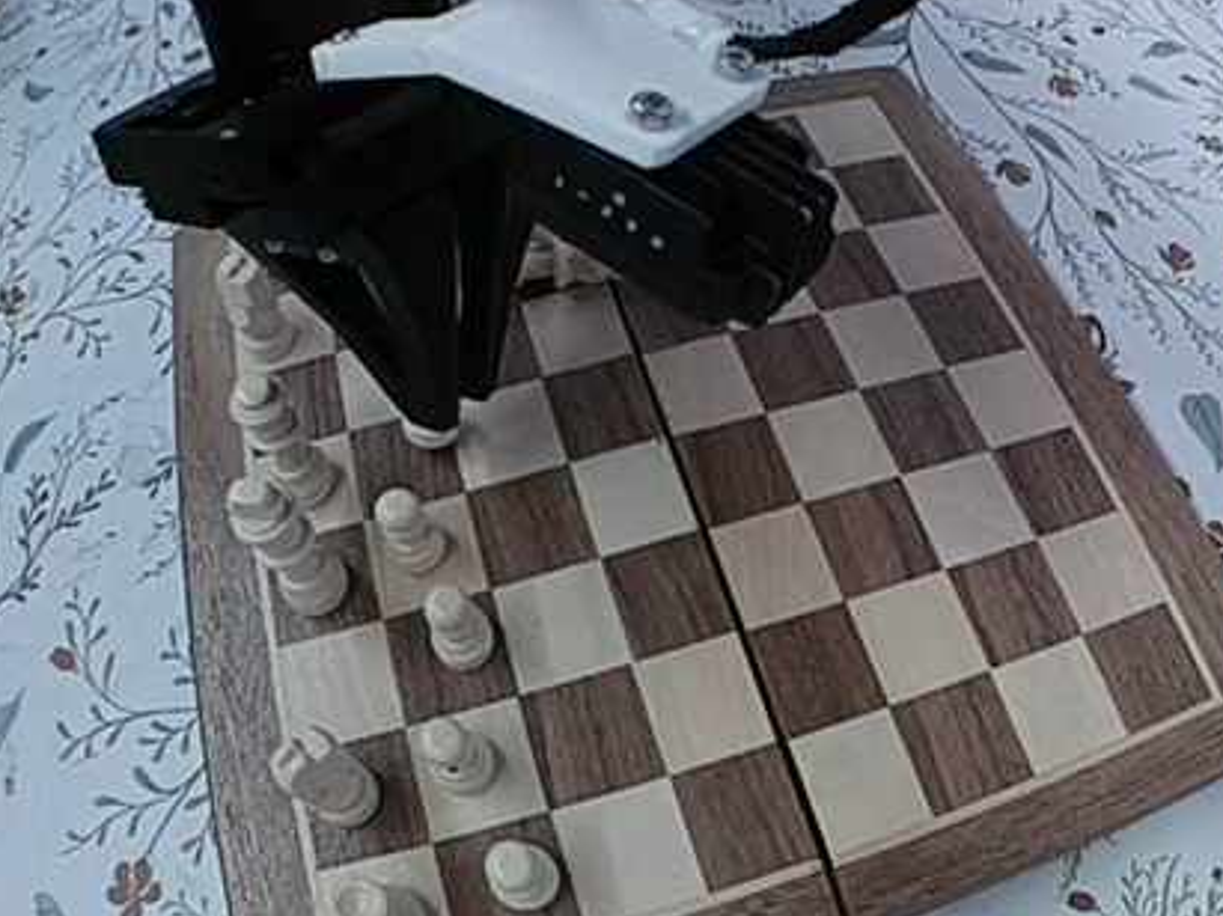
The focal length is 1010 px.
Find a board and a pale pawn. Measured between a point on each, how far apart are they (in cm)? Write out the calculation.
Board: pixel (849, 584), depth ≈ 26.3 cm
Pale pawn: pixel (459, 629), depth ≈ 24.4 cm
Gap in the image plane ≈ 9.9 cm
Depth gap = 26.3 − 24.4 = 1.9 cm
Total distance = √(gap in the image plane² + depth gap²) = √(9.9² + 1.9²) = 10.1 cm
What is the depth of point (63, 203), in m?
0.376
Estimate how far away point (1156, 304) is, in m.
0.345
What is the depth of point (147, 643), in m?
0.280
